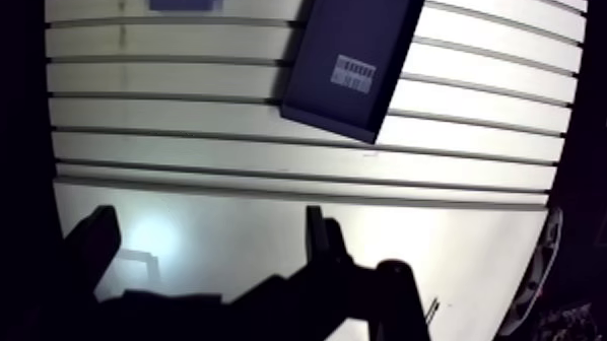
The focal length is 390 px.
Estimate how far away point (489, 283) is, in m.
0.590
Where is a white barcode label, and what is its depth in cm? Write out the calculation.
Position in the image: (352, 72)
Edge pixels: (334, 68), (372, 80)
Span in pixels = sqrt((372 - 334)^2 + (80 - 68)^2) = 40 px
Actual span: about 5.0 cm
Depth = focal length * actual span / span in pixels = 390 * 5.0 / 40 = 48.8 cm
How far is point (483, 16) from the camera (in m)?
0.448
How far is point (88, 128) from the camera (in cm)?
50.4
